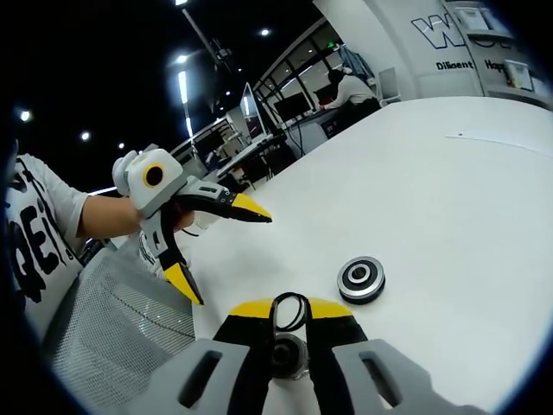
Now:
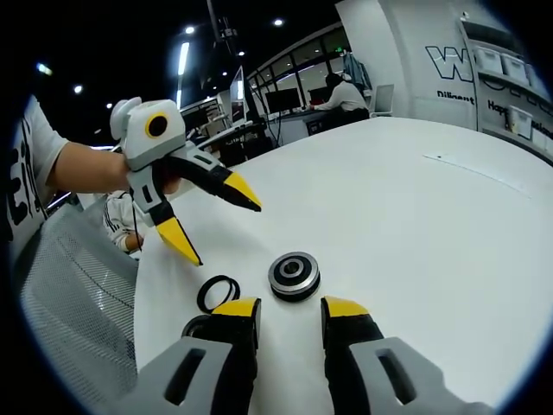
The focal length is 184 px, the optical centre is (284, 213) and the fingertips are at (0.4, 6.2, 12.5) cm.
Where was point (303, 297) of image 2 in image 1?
[371, 299]
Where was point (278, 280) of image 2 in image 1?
[347, 286]
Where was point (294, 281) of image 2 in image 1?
[362, 285]
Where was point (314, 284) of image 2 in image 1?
[381, 287]
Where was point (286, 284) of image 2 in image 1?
[355, 289]
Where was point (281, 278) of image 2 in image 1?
[350, 284]
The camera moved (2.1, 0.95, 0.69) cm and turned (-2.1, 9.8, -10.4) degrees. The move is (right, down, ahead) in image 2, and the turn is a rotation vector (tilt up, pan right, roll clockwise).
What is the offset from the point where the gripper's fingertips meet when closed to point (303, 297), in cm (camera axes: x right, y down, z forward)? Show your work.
In image 1: (371, 299)
Lens distortion: too large to triangulate
Depth ≈ 13.2 cm
Right of the camera ≈ 1.4 cm
Down from the camera ≈ 6.5 cm
From the fingertips = (right, down, depth) − fingertips = (1.4, 6.5, 13.2) − (0.4, 6.2, 12.5) = (1.0, 0.3, 0.7) cm
Between the fingers? maybe
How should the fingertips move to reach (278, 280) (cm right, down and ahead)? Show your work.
In image 1: (347, 286)
Lens distortion: too large to triangulate
Depth ≈ 13.8 cm
Right of the camera ≈ -0.5 cm
Down from the camera ≈ 5.3 cm
From the fingertips = (right, down, depth) − fingertips = (-0.5, 5.3, 13.8) − (0.4, 6.2, 12.5) = (-0.9, -0.9, 1.3) cm
Between the fingers? maybe
